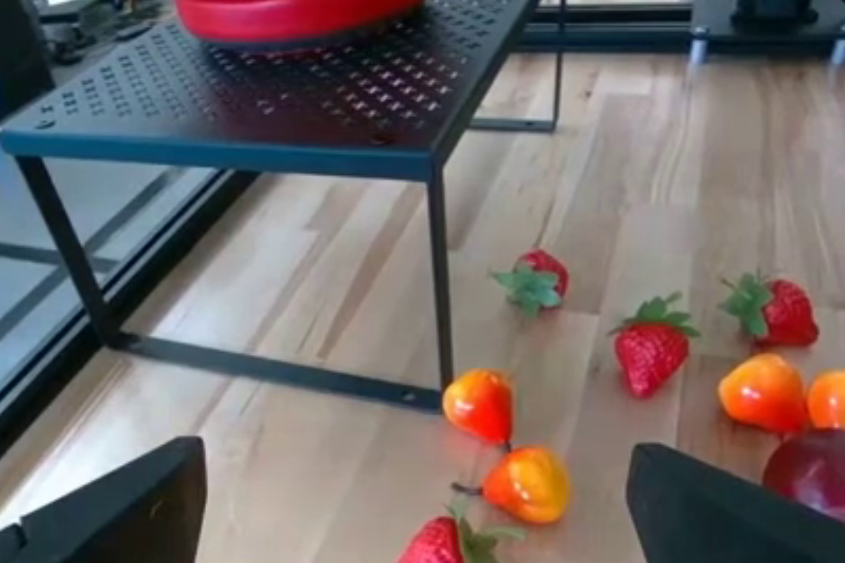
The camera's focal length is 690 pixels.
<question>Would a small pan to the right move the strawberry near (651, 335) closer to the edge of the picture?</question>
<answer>no</answer>
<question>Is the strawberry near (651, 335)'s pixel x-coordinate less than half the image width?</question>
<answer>no</answer>
